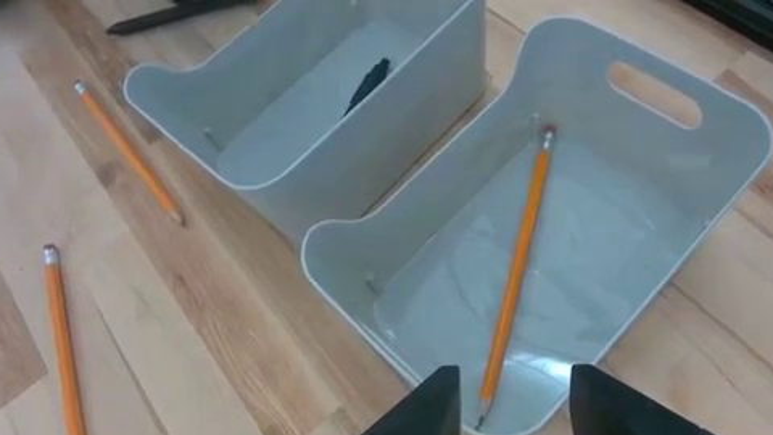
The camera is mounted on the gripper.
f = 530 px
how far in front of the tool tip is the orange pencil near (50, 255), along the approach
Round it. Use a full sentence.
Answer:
The along-axis distance from the fingertips to the orange pencil near (50, 255) works out to 25 cm.
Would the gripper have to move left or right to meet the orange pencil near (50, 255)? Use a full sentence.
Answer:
For alignment with the orange pencil near (50, 255), the direction of travel is left.
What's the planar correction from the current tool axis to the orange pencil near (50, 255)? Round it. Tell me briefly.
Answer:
Shift 29 cm left and 4 cm down.
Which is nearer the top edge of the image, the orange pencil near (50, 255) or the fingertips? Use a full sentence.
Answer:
The orange pencil near (50, 255) is nearer the top of the image than the fingertips.
